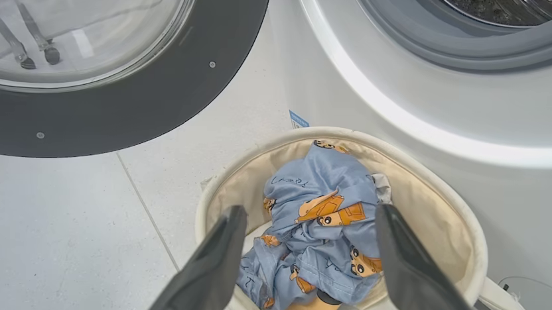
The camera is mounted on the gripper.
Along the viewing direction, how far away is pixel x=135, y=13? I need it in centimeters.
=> About 35 centimeters
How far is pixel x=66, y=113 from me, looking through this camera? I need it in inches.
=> About 15 inches
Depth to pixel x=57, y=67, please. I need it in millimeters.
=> About 341 millimeters
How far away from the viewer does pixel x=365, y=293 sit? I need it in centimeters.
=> About 33 centimeters
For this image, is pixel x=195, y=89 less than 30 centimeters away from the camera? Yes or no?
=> No
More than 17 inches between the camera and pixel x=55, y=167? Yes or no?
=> Yes
